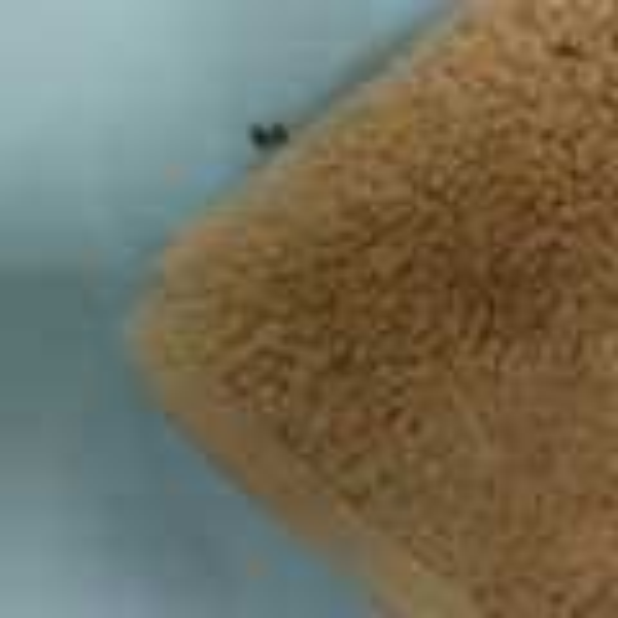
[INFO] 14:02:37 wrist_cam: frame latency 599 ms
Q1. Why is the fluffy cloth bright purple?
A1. It isn't purple; it's tan-brown.

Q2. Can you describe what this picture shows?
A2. A fuzzy tan-brown towel lies with one corner pointing left on a pale blue-grey surface. A small dark mark or object sits near its upper edge. The image is rather blurry.

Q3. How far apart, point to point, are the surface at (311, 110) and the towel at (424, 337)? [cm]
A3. 3.9 cm

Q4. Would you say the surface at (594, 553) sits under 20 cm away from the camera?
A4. yes

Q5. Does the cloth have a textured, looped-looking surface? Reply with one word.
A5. Yes

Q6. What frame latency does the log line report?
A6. 599 ms

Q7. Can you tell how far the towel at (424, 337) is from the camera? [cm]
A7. 8.5 cm

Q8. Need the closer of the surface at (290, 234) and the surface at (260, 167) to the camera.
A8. the surface at (290, 234)

